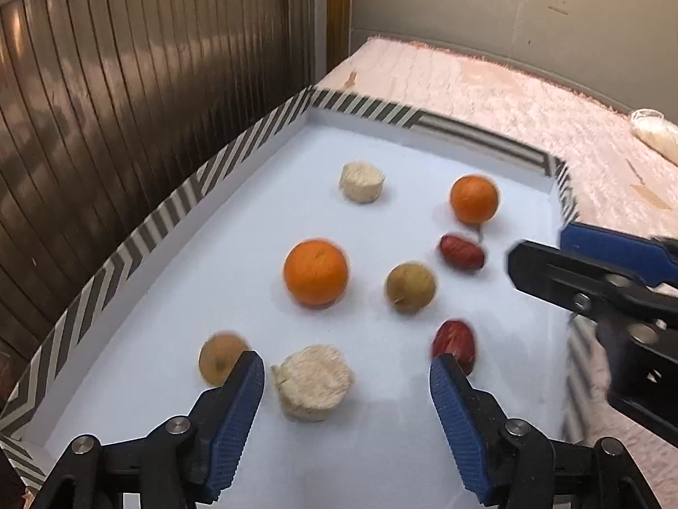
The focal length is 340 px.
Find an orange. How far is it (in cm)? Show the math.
Position in the image: (317, 272)
Endpoints: (315, 239), (315, 307)
Apparent size = 307 - 239 = 68 px
Physical size ≈ 3.2 cm
Depth = focal length × physical size / apparent size = 340 × 3.2 / 68 = 16.0 cm
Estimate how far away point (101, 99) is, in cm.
22.5
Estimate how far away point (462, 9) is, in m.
0.549
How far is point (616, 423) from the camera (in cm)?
13.1
